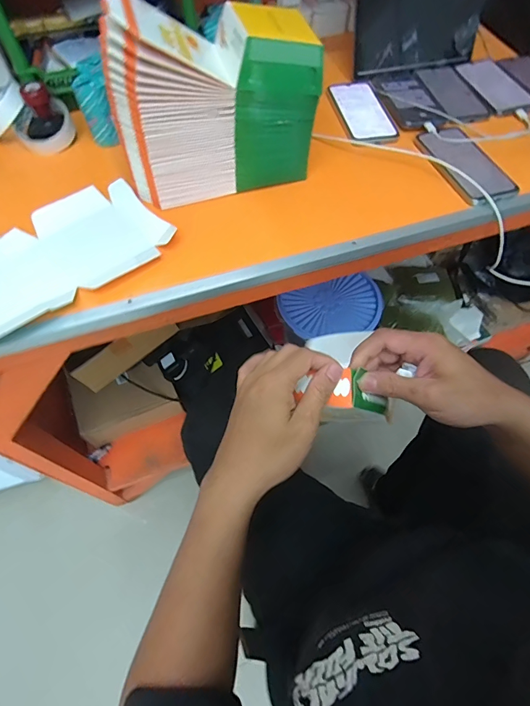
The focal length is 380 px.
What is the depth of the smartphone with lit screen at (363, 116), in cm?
63.4
